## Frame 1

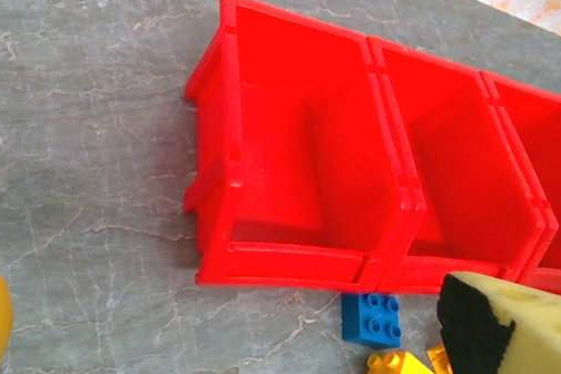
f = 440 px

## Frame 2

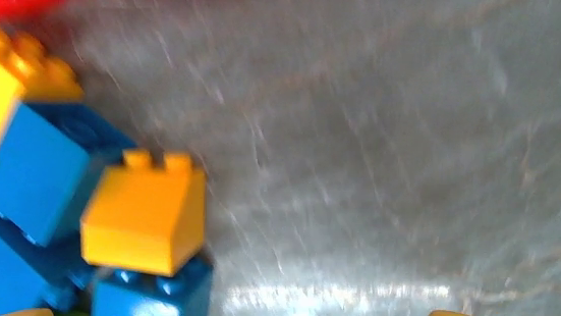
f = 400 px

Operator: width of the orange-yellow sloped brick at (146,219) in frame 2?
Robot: 4.1 cm.
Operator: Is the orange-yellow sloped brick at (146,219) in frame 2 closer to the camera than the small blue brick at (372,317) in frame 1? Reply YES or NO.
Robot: YES.
